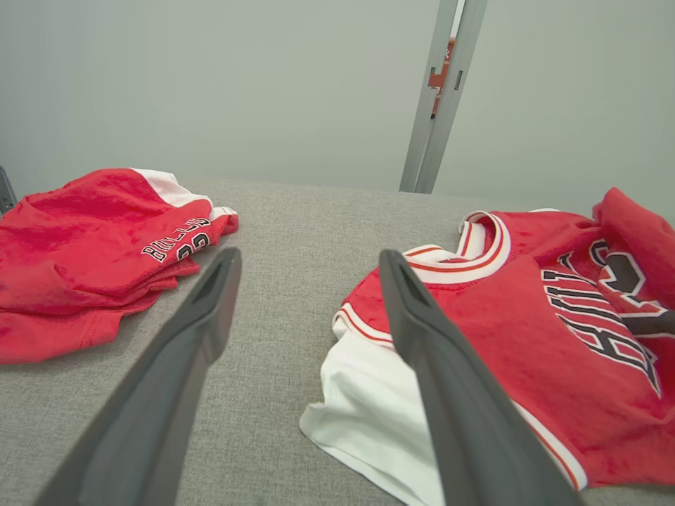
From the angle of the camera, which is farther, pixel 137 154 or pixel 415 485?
pixel 137 154

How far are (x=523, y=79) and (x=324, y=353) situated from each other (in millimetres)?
699

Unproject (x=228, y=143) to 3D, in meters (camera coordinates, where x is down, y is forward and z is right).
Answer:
(-0.239, 0.718, -0.237)

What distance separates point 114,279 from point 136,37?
0.61 m

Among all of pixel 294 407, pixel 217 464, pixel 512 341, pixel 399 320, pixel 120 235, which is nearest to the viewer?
pixel 399 320

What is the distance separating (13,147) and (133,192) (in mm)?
677

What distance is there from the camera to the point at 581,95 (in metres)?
0.70

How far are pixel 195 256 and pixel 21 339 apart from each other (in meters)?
0.14

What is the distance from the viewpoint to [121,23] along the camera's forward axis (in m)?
0.58

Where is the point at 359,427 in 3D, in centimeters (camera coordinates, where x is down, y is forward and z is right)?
(9.7, 19.4, 1.2)

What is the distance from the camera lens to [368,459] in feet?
0.61

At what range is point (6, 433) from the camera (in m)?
0.16

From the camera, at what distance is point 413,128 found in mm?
722

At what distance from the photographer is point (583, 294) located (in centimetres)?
26.5

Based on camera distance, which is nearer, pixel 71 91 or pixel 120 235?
pixel 120 235

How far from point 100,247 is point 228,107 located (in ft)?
1.61

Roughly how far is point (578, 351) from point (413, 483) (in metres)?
0.13

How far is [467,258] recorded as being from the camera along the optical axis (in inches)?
12.15

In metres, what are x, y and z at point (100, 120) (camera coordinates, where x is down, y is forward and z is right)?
(-0.289, 0.673, -0.512)

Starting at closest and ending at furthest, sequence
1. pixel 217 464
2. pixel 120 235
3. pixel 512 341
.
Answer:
pixel 217 464, pixel 512 341, pixel 120 235

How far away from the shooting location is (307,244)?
33.1 centimetres

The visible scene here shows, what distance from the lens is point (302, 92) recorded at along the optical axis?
2.196 feet

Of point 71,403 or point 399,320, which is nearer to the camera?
point 399,320
